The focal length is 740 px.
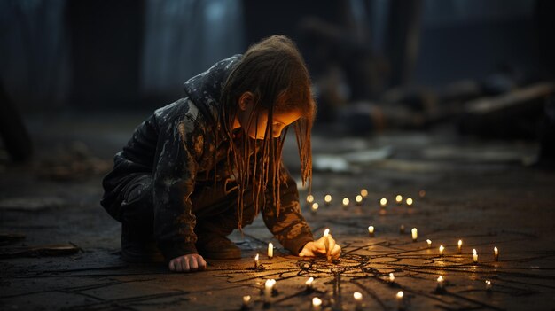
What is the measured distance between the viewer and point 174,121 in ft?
11.2

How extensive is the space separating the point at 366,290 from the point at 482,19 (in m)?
26.4

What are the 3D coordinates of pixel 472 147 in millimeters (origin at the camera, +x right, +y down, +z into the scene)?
(2879, -118, 11016)

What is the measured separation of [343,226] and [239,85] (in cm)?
171

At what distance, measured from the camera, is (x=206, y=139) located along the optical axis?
3.40 meters

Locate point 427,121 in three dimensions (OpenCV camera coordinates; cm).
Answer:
(327, -73, 1619)

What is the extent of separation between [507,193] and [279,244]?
2.74 m

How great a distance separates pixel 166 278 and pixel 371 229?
1420 millimetres

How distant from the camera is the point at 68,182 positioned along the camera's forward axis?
23.4ft

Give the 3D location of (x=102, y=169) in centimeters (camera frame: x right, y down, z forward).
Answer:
(-187, 15, 795)

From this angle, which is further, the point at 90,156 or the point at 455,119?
the point at 455,119

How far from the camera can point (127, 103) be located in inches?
888

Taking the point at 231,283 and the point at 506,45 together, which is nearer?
the point at 231,283

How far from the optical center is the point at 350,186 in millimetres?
6797

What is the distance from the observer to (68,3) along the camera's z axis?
20922mm

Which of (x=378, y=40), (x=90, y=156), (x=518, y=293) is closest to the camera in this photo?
(x=518, y=293)

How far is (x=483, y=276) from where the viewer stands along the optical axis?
127 inches

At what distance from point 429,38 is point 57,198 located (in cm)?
2563

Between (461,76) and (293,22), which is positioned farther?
(461,76)

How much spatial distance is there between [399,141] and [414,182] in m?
5.70

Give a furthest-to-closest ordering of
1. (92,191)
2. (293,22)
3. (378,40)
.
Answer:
(378,40) → (293,22) → (92,191)

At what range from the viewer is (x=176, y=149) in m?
3.32

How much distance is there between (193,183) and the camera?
3373 millimetres
